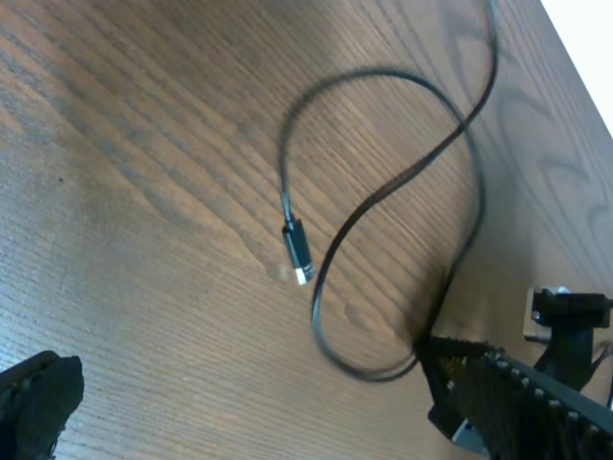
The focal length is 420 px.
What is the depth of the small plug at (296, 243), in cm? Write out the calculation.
True size ≈ 4.8 cm
Edge pixels: (290, 221), (307, 283)
Apparent size = √((307 - 290)² + (283 - 221)²) = 64 px
Depth = focal length · true size / apparent size = 420 · 4.8 / 64 = 31.5 cm
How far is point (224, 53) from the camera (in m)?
0.244
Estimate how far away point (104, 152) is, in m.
0.220
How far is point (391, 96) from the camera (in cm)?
31.3
